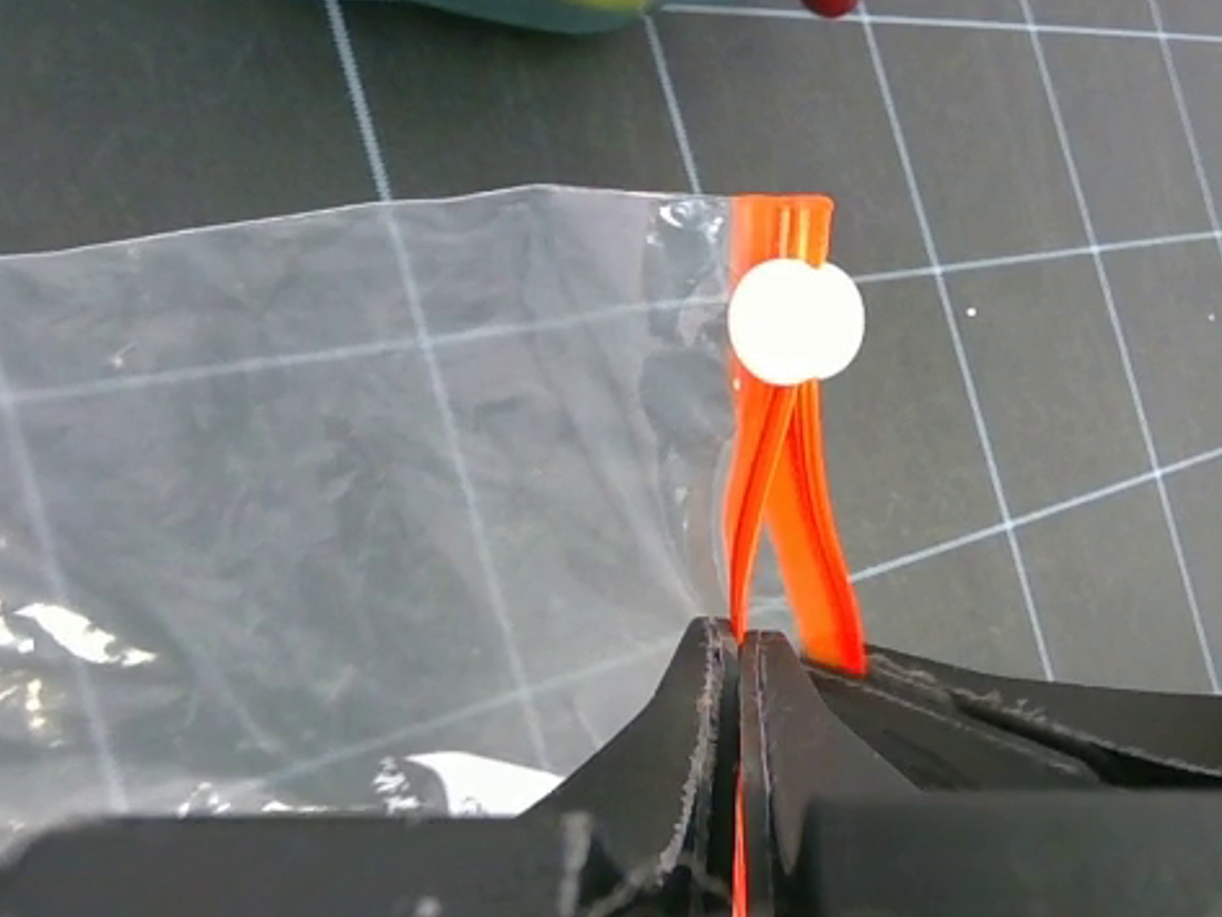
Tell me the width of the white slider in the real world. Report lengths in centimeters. 1.6 centimeters
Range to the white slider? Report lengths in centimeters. 12.1 centimeters
